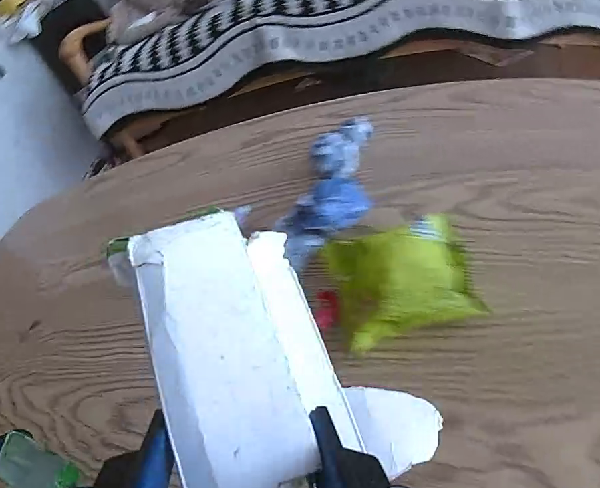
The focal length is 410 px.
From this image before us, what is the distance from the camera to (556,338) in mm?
213

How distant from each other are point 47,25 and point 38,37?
8.4cm

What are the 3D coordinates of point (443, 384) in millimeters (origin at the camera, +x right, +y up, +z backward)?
(86, -78, -220)

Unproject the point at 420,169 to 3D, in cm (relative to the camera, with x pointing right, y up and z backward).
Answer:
(10.8, 6.9, -35.3)

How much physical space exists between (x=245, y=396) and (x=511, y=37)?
1061 mm

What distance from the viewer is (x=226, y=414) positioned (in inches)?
4.02

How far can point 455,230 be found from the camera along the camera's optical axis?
0.967ft

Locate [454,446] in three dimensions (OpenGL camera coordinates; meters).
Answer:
(0.088, -0.105, -0.193)

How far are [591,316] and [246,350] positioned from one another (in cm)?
22.8

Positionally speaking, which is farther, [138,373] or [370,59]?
[370,59]

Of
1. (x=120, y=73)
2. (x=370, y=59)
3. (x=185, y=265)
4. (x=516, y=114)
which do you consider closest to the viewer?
(x=185, y=265)

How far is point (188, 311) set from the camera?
0.12m

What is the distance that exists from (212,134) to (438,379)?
43.3 cm

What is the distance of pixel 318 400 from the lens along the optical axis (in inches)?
4.63

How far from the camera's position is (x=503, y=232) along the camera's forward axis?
0.28 metres

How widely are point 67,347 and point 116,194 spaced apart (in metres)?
0.25

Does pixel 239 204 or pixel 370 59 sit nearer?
pixel 239 204

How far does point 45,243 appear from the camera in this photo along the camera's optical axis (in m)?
0.52

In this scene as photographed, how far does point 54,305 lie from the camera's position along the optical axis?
1.327ft

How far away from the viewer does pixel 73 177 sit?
1604 millimetres

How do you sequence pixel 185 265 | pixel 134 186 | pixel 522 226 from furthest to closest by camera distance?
pixel 134 186
pixel 522 226
pixel 185 265

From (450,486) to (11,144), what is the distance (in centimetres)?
171.1

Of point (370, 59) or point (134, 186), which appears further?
point (370, 59)
